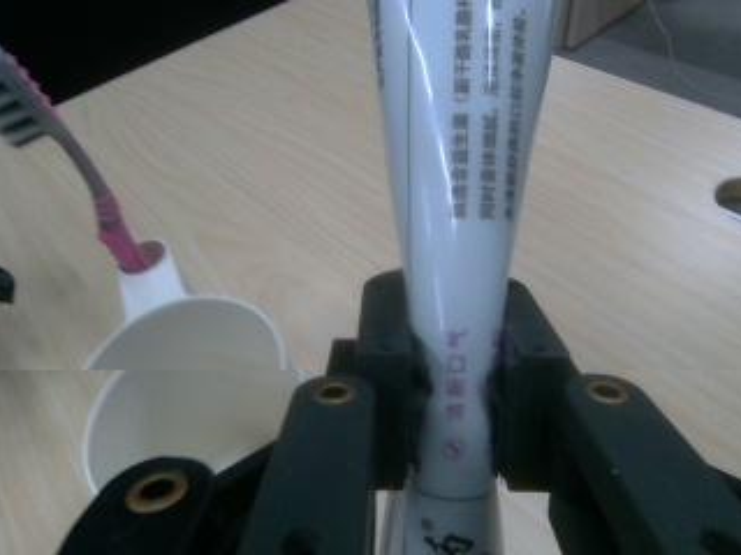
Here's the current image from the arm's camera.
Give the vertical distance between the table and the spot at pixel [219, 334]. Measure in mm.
Approx. 83 mm
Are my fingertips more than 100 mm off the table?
Yes
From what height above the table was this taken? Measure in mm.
Approx. 248 mm
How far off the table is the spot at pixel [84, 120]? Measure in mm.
Approx. 0 mm
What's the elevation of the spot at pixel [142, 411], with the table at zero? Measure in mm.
Approx. 81 mm
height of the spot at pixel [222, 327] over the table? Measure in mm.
Approx. 87 mm
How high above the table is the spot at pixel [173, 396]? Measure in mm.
Approx. 74 mm
